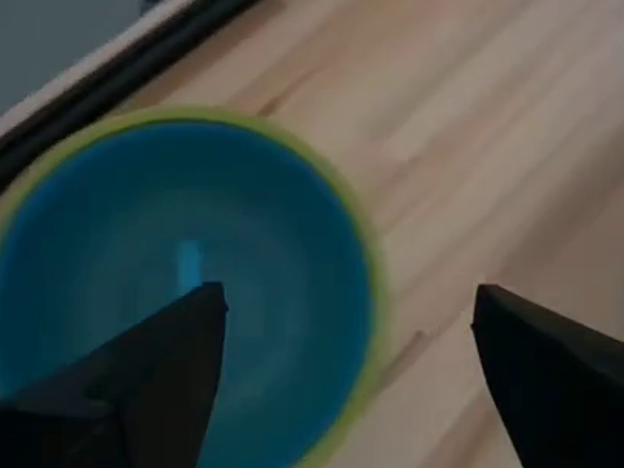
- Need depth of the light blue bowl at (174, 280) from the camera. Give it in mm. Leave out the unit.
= 296
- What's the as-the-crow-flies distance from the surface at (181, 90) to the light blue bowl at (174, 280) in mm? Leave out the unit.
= 132
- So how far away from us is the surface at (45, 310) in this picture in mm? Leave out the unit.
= 248
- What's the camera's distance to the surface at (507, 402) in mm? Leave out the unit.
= 93
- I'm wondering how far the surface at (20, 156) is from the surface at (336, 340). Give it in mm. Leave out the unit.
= 221
